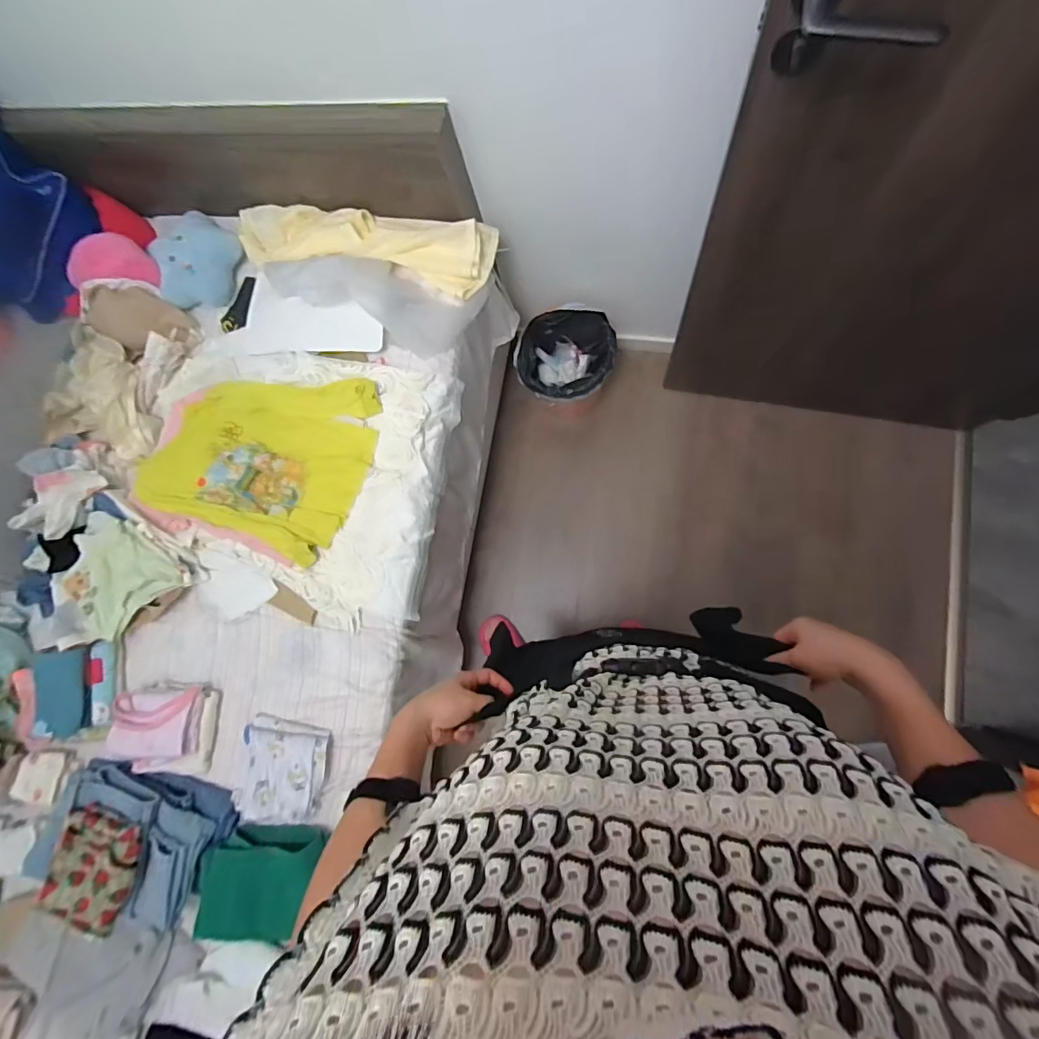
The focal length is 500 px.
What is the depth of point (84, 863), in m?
0.851
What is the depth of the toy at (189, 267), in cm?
113.5
